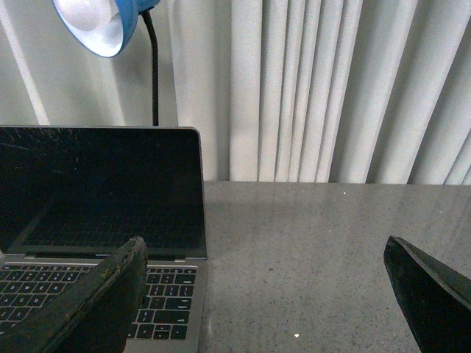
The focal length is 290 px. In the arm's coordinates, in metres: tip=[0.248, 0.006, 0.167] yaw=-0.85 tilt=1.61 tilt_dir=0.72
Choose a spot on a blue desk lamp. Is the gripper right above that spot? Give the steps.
Blue desk lamp: pixel (99, 22)
Going straight down, the gripper lands: below the image
Gap right in the image ≈ -0.168 m
Gap up in the image ≈ 0.314 m
Image right, in the arm's axes = (cos(yaw), sin(yaw)) = (cos(-0.85), sin(-0.85)) = (0.660, -0.751)
Image up, in the arm's axes = (-sin(yaw), cos(yaw)) = (0.751, 0.660)
Move = gap right × image right + gap up × image up = -0.168 × (0.660, -0.751) + 0.314 × (0.751, 0.660) = (0.125, 0.333) m
Target = tip + move = (0.248, 0.006) + (0.125, 0.333) = (0.373, 0.339) m
Length of the move = √(0.125² + 0.333²) = 0.356 m
Lined up (within 0.02 m)? 0.356 ≥ 0.02, so no
